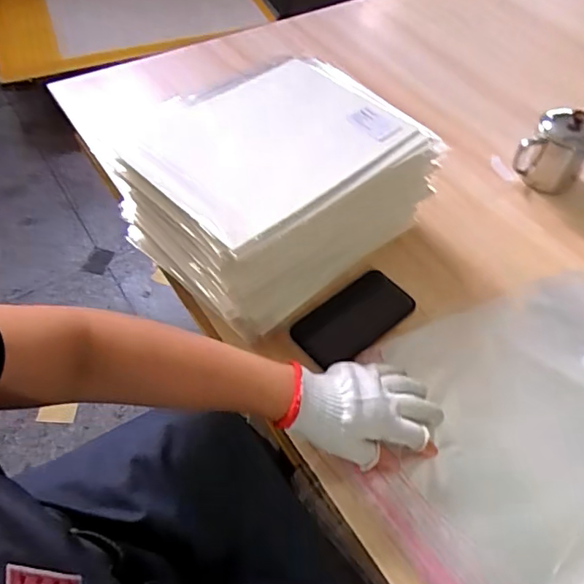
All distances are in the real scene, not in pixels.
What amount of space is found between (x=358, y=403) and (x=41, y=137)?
1.855m

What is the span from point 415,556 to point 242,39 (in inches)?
36.89

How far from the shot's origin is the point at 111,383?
1.433 feet

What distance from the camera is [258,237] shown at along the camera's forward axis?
1.663 feet

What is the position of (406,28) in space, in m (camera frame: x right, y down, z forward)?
(0.247, -0.568, 1.147)

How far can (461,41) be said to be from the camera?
115.3 cm

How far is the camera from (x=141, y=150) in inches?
22.51

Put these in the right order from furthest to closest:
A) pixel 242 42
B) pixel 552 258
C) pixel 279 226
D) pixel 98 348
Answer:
pixel 242 42
pixel 552 258
pixel 279 226
pixel 98 348

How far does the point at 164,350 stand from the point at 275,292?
0.550 feet

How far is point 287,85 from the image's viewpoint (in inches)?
25.75

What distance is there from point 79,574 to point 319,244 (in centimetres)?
37.1

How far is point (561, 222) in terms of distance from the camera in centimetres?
76.6

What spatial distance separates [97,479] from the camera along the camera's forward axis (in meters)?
0.586

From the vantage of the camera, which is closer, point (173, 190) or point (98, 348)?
point (98, 348)

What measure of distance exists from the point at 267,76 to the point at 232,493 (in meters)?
0.518

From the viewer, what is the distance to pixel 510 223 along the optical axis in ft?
2.492

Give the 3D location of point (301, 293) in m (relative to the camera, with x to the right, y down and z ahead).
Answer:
(0.010, 0.001, 0.612)

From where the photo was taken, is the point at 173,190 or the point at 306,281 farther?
the point at 306,281

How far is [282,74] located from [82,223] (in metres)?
1.280

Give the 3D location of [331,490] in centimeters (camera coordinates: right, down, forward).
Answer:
(3.9, 19.5, 52.4)

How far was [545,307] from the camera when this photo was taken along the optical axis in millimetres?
658

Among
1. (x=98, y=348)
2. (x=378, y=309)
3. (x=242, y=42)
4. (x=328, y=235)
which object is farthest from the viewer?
(x=242, y=42)
